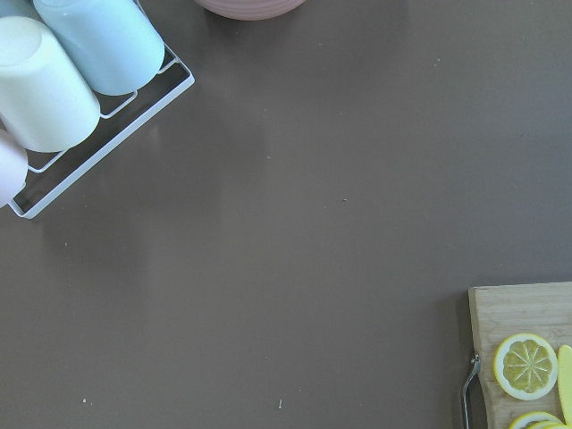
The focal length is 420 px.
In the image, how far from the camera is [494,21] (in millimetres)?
454

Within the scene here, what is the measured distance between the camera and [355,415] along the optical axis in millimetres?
391

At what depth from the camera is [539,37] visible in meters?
0.450

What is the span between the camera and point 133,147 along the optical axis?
17.24 inches

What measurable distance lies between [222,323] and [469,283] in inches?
9.70

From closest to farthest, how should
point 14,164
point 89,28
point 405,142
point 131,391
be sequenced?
1. point 89,28
2. point 14,164
3. point 131,391
4. point 405,142

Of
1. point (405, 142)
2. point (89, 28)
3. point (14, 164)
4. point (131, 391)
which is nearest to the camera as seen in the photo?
point (89, 28)

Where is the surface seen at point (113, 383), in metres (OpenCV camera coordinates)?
(-0.167, 0.161, 0.400)

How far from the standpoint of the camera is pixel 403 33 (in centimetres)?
45.4

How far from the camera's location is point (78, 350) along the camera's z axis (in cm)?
40.5

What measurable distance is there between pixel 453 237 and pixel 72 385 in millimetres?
400

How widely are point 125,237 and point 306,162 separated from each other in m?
0.200

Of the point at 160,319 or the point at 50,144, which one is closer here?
the point at 50,144

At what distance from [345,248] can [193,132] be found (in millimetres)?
200

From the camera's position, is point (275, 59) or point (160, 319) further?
point (275, 59)

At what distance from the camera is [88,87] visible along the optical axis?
344 millimetres

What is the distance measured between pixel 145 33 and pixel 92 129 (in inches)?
3.57

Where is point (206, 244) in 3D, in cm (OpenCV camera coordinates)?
(-8.0, 2.8, 42.0)

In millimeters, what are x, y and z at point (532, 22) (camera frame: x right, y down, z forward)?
(269, -213, 453)

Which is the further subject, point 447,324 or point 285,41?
point 285,41

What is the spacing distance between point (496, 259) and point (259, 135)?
27.0 cm

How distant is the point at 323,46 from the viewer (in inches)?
17.82

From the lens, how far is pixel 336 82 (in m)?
0.446
